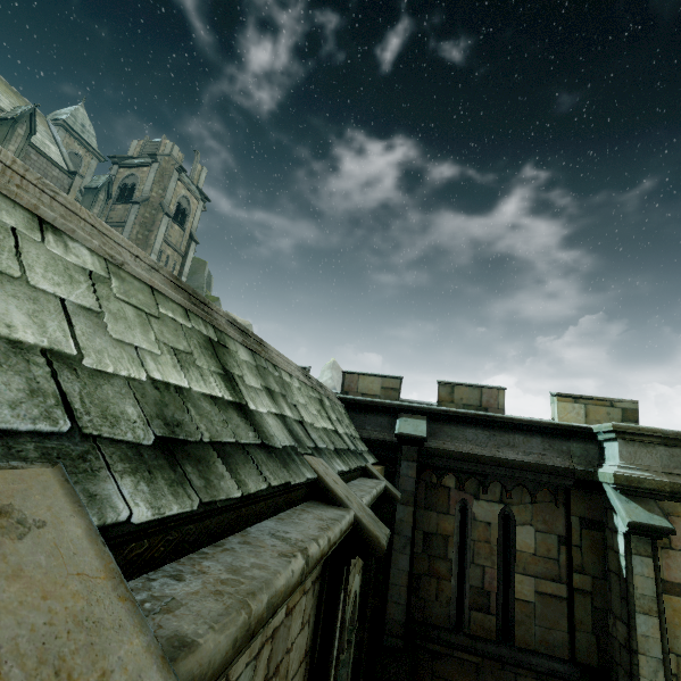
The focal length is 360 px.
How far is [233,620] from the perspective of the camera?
1.22 m

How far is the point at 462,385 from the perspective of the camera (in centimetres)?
1326

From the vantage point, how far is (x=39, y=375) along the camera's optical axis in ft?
4.34

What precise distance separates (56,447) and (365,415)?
912 cm

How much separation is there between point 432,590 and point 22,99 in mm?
42072

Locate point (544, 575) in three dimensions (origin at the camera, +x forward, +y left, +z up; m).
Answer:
(8.36, -4.54, -5.26)

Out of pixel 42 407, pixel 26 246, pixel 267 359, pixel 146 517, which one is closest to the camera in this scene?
pixel 42 407

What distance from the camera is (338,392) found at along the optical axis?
45.9ft

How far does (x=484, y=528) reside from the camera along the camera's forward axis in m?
8.84

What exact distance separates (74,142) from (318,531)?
166 ft

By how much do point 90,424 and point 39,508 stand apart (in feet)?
1.58

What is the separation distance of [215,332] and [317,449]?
2.01 metres

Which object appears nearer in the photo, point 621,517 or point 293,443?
point 293,443

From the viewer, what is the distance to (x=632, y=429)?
308 inches

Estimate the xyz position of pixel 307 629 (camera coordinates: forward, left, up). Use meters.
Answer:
(3.13, 0.28, -2.45)

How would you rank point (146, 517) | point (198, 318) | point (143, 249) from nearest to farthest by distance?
1. point (146, 517)
2. point (198, 318)
3. point (143, 249)

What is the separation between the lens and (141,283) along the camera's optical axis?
8.34ft

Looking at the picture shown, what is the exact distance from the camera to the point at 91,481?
4.00 feet

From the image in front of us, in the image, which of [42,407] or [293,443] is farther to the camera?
[293,443]

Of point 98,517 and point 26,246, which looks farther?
point 26,246

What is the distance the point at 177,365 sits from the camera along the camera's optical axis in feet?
7.99

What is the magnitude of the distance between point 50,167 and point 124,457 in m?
34.1

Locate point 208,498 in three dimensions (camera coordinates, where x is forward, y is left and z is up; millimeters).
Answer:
(1742, 634, -757)
